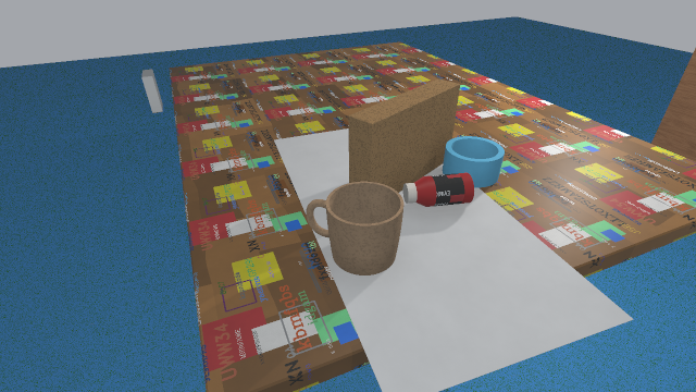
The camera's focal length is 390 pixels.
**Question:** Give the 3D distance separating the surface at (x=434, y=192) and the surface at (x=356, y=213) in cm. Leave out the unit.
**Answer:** 12

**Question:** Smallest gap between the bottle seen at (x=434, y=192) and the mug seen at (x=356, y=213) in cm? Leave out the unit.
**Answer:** 7

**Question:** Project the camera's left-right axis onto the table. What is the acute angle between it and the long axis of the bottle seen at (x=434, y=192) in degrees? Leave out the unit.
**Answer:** 8

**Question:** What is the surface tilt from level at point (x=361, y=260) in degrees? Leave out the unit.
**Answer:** 85

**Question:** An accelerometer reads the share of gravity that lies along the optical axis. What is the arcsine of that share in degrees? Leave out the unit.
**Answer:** 34

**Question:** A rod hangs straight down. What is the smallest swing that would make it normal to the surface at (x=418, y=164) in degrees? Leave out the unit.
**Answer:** 90

